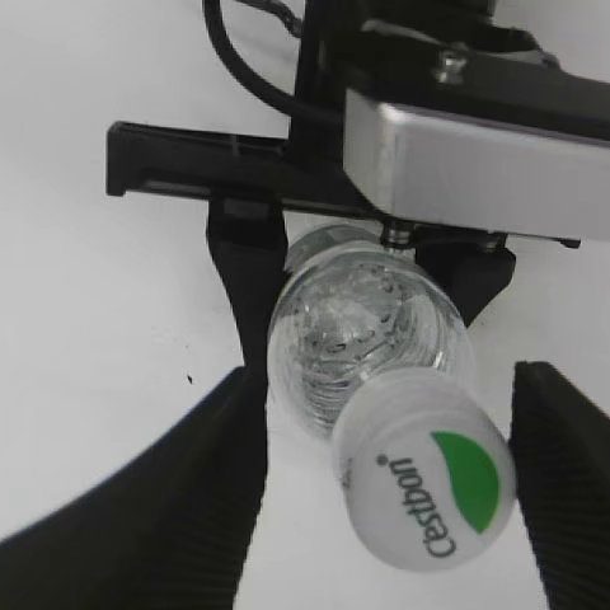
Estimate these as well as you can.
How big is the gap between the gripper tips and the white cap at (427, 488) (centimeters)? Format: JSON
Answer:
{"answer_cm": 1.9}
